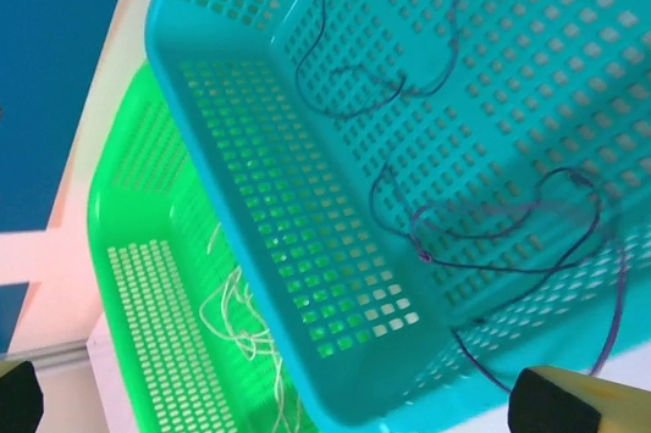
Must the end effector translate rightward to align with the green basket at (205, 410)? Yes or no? No
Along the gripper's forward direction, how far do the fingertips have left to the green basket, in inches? 10.6 in
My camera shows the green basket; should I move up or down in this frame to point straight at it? Down
